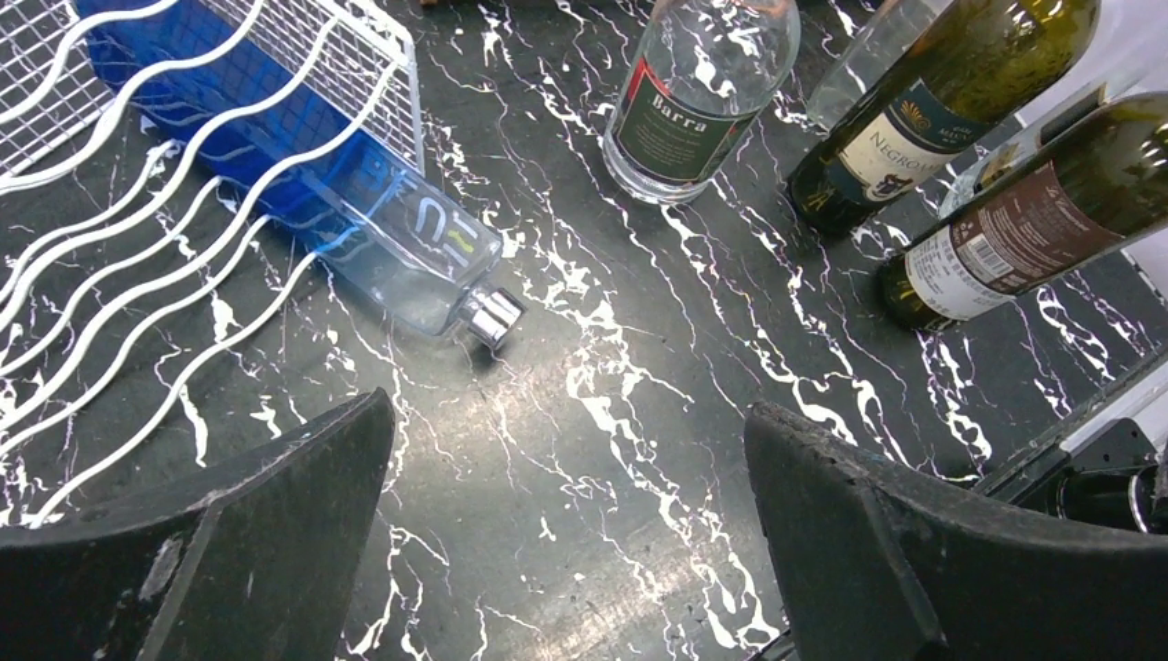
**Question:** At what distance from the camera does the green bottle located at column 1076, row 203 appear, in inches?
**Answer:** 13.0

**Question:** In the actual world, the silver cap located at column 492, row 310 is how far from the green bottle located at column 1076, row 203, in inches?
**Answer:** 13.2

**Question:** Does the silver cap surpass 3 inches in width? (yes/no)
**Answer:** No

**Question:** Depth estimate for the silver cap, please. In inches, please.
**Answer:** 13.9

